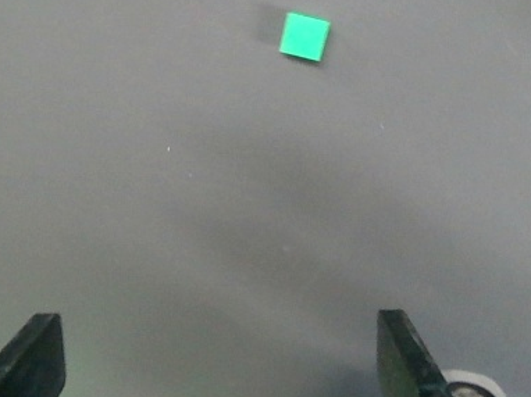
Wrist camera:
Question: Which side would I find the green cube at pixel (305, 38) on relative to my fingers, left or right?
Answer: Right

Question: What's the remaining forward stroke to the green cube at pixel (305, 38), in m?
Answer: 0.318 metres

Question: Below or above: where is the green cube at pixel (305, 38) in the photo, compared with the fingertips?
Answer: Above

